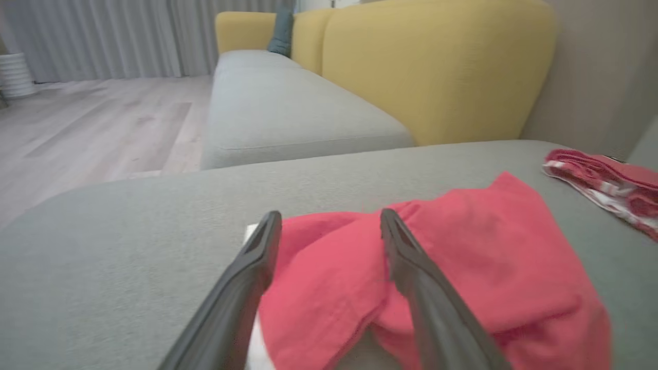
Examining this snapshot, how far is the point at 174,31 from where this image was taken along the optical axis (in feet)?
9.30

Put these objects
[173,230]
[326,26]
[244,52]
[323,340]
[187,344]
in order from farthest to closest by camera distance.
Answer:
[244,52]
[326,26]
[173,230]
[323,340]
[187,344]

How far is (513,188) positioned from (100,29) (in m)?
4.05

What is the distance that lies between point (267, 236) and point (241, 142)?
20.77 inches

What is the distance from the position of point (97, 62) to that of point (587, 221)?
419.1 cm

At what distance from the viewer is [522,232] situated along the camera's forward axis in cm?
23.1

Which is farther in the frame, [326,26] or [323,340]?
[326,26]

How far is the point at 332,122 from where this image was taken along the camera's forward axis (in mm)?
658

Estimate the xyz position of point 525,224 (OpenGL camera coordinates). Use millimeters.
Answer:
(189, -27, -237)

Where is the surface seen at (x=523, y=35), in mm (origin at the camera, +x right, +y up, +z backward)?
(449, 372, -555)

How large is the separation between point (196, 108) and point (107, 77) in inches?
78.09

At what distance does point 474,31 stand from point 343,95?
0.45 meters

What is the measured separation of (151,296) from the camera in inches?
7.92

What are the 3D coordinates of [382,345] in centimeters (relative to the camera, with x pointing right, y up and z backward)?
(3.5, -9.7, -16.1)

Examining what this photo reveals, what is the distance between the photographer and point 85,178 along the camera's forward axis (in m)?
1.03

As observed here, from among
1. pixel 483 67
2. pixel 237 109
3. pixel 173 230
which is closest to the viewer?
pixel 173 230

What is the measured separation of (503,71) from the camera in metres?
0.59

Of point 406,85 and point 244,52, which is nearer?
point 406,85

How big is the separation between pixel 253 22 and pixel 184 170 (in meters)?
1.89

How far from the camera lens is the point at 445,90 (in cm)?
63.1

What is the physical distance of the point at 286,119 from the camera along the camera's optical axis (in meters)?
0.65

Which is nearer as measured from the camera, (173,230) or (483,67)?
(173,230)

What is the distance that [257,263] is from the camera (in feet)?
0.26
